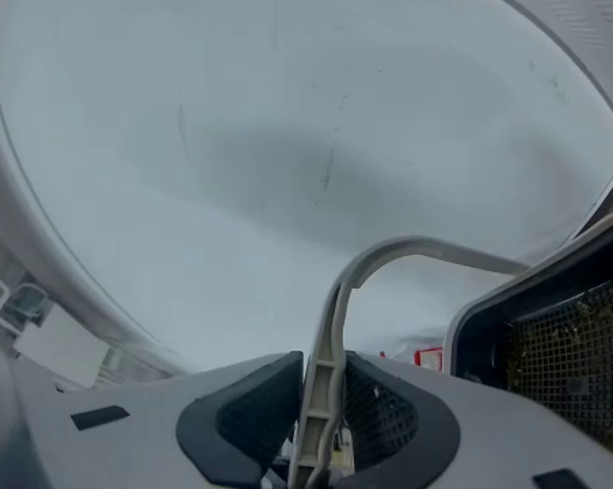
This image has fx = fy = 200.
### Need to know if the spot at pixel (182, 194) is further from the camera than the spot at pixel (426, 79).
yes

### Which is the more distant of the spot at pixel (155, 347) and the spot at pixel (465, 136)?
spot at pixel (155, 347)

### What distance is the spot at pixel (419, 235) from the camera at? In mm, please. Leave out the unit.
441

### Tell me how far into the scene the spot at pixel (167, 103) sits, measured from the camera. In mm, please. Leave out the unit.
305

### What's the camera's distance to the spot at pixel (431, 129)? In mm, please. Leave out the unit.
293

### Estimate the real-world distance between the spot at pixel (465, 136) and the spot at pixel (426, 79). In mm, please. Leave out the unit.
125

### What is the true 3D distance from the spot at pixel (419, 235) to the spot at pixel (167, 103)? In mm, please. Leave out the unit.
594

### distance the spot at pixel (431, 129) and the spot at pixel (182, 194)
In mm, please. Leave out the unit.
529

